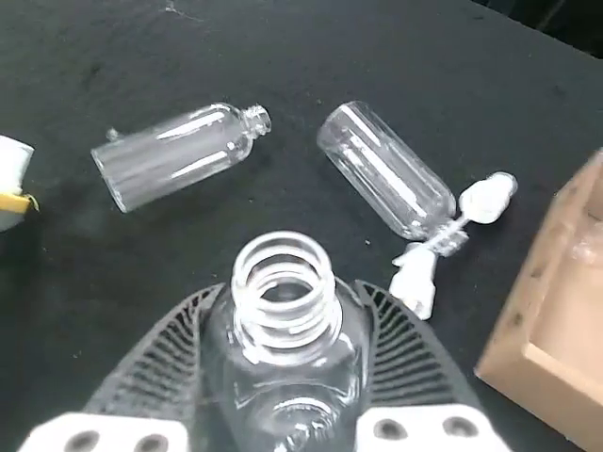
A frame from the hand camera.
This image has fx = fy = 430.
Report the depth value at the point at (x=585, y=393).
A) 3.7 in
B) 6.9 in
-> B)
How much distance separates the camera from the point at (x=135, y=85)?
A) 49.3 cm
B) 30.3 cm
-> B)
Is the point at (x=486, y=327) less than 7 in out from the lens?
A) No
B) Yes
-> A)
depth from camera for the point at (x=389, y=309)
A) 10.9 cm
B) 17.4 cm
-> A)
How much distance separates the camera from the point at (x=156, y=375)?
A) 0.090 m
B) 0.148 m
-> A)
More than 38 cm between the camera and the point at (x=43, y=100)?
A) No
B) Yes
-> A)
